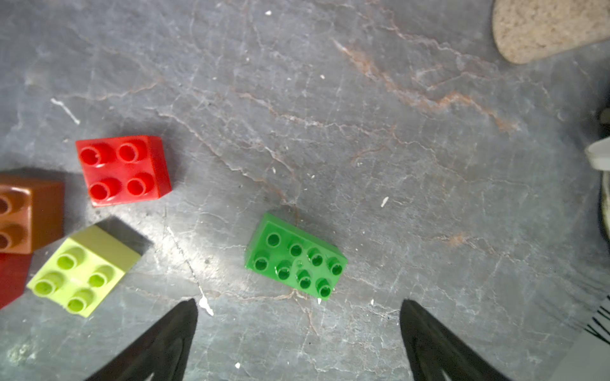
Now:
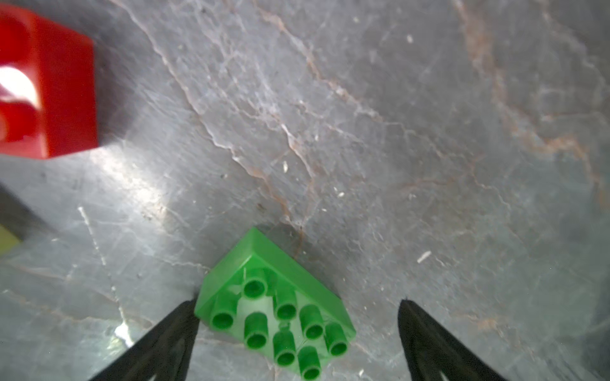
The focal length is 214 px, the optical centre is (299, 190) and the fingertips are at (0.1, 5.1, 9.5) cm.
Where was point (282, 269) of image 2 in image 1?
[289, 228]
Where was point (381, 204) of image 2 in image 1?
[341, 175]
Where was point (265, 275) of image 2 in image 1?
[278, 231]
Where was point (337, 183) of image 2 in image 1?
[308, 170]
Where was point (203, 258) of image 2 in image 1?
[241, 240]
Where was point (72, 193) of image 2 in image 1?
[163, 220]
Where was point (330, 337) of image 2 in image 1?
[330, 264]
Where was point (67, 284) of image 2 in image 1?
[168, 277]
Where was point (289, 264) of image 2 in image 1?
[293, 227]
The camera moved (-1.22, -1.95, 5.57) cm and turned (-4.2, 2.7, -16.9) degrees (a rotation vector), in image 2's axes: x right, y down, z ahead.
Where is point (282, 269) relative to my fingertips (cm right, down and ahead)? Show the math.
Same point in image 1: (289, 228)
Lens distortion: small
Without the rotation = (289, 228) rotated by (4.2, -2.7, 16.9) degrees = (271, 206)
Shift in y = 206 − 269 = -63 px
Pixels from centre = 206 − 190 = 16 px
Depth = (focal length × move down − pixels from centre × move ahead) ÷ shift = (214 × (-1.95) − 16 × 5.57) ÷ (-63) = (-417.3 − 89.12) ÷ (-63) = -506.42 ÷ (-63) = 8.0 cm
Right of the camera ≈ -0.6 cm
Down from the camera ≈ 2.8 cm
Offset = (right, down, depth) − fingertips = (-0.6, 2.8, 8.0) − (0.1, 5.1, 9.5) = (-0.7, -2.3, -1.5) cm
If I closed now, would that point be between the fingertips? no
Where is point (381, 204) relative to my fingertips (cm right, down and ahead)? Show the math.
Same point in image 1: (341, 175)
Lens distortion: small
Without the rotation = (341, 175) rotated by (4.2, -2.7, 16.9) degrees = (336, 171)
Shift in x = 336 − 381 = -45 px
Pixels from centre = 336 − 299 = 37 px
Depth = (focal length × move right − pixels from centre × move ahead) ÷ shift = (214 × (-1.22) − 37 × 5.57) ÷ (-45) = (-261.08 − 206.09) ÷ (-45) = -467.17 ÷ (-45) = 10.4 cm
Right of the camera = (x − centre x) × depth ÷ focal length = (381 − 299) × 10.4 ÷ 214 = 4.0 cm
Down from the camera = (y − centre y) × depth ÷ focal length = (204 − 190) × 10.4 ÷ 214 = 0.7 cm
Offset = (right, down, depth) − fingertips = (4.0, 0.7, 10.4) − (0.1, 5.1, 9.5) = (3.9, -4.4, 0.9) cm
If I closed now, would that point be between the fingertips? no
